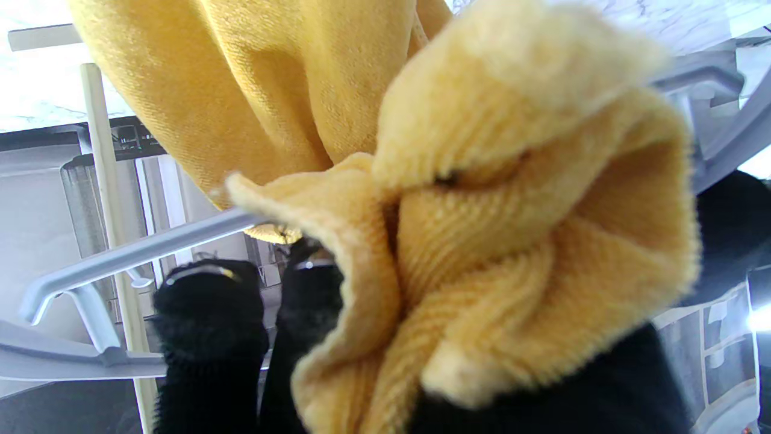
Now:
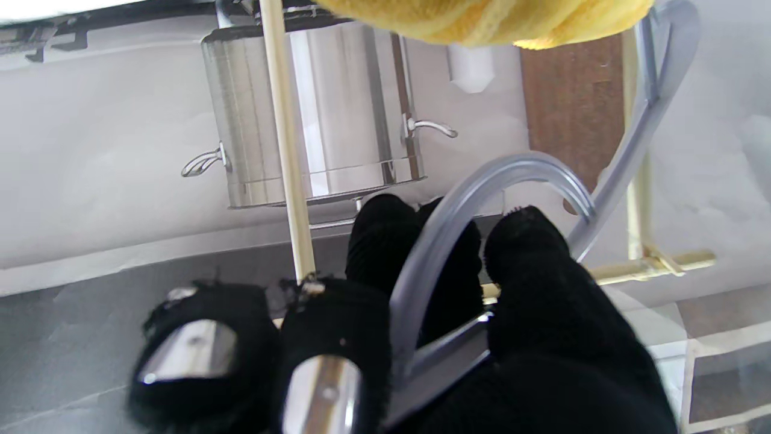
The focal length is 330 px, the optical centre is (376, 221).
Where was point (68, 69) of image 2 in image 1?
out of view
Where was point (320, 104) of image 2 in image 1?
[190, 219]
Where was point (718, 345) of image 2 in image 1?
hidden
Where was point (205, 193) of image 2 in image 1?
[63, 316]
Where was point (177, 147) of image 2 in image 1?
[30, 272]
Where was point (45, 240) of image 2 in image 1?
out of view
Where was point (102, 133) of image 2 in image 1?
out of view
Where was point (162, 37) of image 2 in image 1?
[16, 166]
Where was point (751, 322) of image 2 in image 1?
hidden
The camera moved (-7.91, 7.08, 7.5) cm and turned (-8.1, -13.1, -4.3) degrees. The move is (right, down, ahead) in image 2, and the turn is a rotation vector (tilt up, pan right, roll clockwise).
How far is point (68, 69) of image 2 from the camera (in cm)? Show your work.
In image 1: out of view, so can't triangulate
Estimated depth ≈ 41.0 cm
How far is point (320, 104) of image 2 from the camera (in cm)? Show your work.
In image 1: (190, 219)
Lens distortion: small
With the camera's turn undone = (190, 219) rotated by (8.1, 13.1, 4.3) degrees = (280, 164)
Parallax in y = 164 − 104 = 60 px
Pixels from centre = 164 − 221 = -57 px
Depth = (focal length × move down − pixels from centre × move ahead) ÷ parallax = (330 × 7.08 − (-57) × 7.5) ÷ 60 = (2336.4 − (-427.5)) ÷ 60 = 2763.9 ÷ 60 = 46.1 cm
